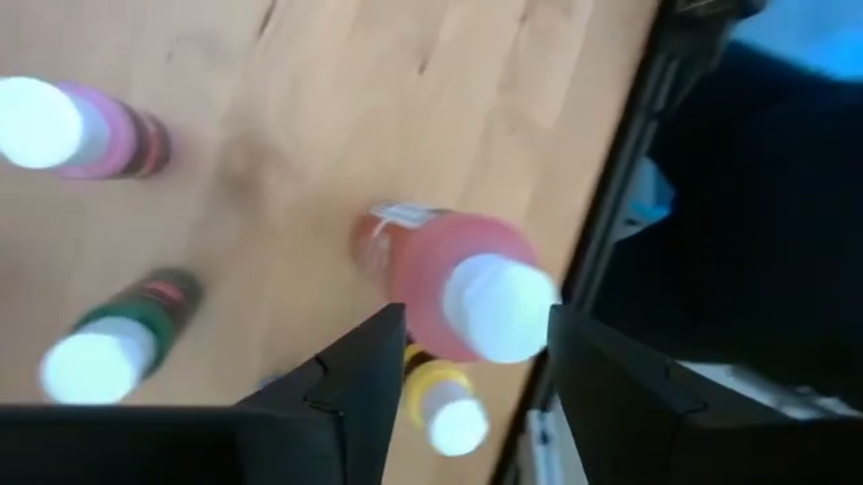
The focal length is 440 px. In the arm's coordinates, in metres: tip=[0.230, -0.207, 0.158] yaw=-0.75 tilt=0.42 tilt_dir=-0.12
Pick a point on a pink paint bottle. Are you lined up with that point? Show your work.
Pink paint bottle: pixel (448, 257)
Where the gripper would land: (469, 318)
Error right in the image ~ 0.004 m
Error up in the image ~ 0.012 m
Image right, in the arm's axes = (cos(yaw), sin(yaw)) = (cos(-0.75), sin(-0.75)) = (0.732, -0.682)
Image up, in the arm's axes = (-sin(yaw), cos(yaw)) = (0.682, 0.732)
Move = error right * image right + error up * image up = 0.004 * (0.732, -0.682) + 0.012 * (0.682, 0.732) = (0.011, 0.006) m
New position = tip + move = (0.230, -0.207) + (0.011, 0.006) = (0.241, -0.201) m
Distance to move = sqrt(0.011**2 + 0.006**2) = 0.013 m
Lined up (within 0.02 m)? 0.013 < 0.02, so yes
